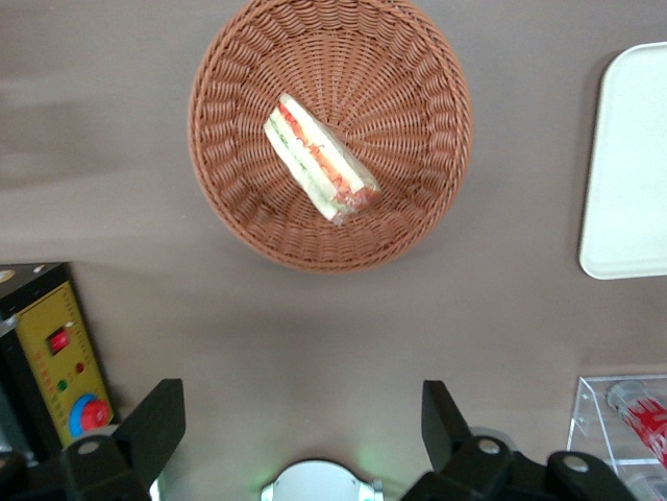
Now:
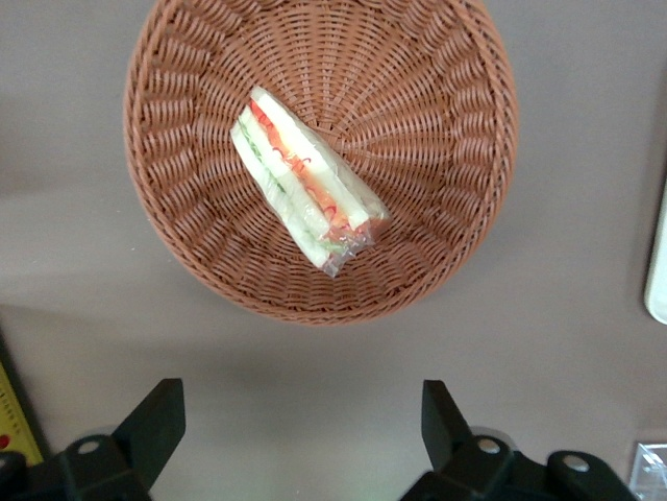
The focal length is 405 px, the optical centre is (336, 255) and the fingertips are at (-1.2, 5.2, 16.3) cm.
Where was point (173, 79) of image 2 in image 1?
[223, 87]
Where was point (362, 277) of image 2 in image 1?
[360, 237]
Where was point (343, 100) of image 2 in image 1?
[347, 103]
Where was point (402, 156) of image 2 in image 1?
[391, 145]
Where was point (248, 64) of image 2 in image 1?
[277, 76]
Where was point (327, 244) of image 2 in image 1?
[335, 203]
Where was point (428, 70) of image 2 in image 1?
[410, 81]
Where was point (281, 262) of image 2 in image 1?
[298, 226]
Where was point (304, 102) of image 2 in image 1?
[318, 105]
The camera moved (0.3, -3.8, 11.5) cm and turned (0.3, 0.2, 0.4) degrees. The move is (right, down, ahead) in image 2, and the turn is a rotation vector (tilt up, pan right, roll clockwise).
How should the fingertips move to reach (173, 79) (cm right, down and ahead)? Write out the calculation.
Match in image 1: (223, 87)
Lens distortion: small
Without the rotation = (223, 87) rotated by (-0.3, -0.2, -0.4) degrees = (221, 90)
Parallax in x = 221 − 173 = 48 px
Pixels from centre = 221 − 336 = -115 px
Depth = (focal length × move right − pixels from centre × move ahead) / parallax = (405 × 0.3 − (-115) × 11.5) / 48 = (121.5 − (-1322.5)) / 48 = 1444 / 48 = 30.1 cm
Right of the camera = (x − centre x) × depth / focal length = (173 − 336) × 30.1 / 405 = -12.1 cm
Down from the camera = (y − centre y) × depth / focal length = (79 − 255) × 30.1 / 405 = -13.1 cm
From the fingertips = (right, down, depth) − fingertips = (-12.1, -13.1, 30.1) − (-1.2, 5.2, 16.3) = (-10.9, -18.3, 13.8) cm
Between the fingers? no
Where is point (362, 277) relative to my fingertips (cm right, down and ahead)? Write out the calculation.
Match in image 1: (360, 237)
Lens distortion: small
Without the rotation = (360, 237) rotated by (-0.3, -0.2, -0.4) degrees = (358, 239)
Parallax in y = 239 − 277 = -38 px
Pixels from centre = 239 − 255 = -16 px
Depth = (focal length × move down − pixels from centre × move ahead) / parallax = (405 × (-3.8) − (-16) × 11.5) / (-38) = (-1539 − (-184)) / (-38) = -1355 / (-38) = 35.7 cm
Right of the camera = (x − centre x) × depth / focal length = (362 − 336) × 35.7 / 405 = 2.3 cm
Down from the camera = (y − centre y) × depth / focal length = (277 − 255) × 35.7 / 405 = 1.9 cm
From the fingertips = (right, down, depth) − fingertips = (2.3, 1.9, 35.7) − (-1.2, 5.2, 16.3) = (3.5, -3.3, 19.4) cm
Between the fingers? no
